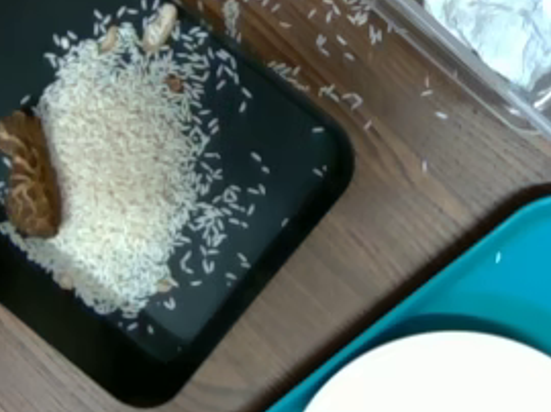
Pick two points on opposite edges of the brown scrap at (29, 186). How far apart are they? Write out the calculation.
Real size ≈ 6.9 cm
Edges: (15, 113), (40, 237)
Apparent size = sqrt((40 - 15)^2 + (237 - 113)^2) = 126 px
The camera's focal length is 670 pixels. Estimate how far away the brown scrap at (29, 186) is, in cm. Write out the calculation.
Distance from the camera = focal length * real size / apparent size = 670 * 6.9 / 126 = 36.7 cm
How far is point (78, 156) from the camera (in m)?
0.371
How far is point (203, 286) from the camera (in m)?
0.375
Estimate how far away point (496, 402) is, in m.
0.358
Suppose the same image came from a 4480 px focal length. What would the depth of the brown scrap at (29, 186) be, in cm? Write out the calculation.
Distance from the camera = focal length * real size / apparent size = 4480 * 6.9 / 126 = 245.3 cm
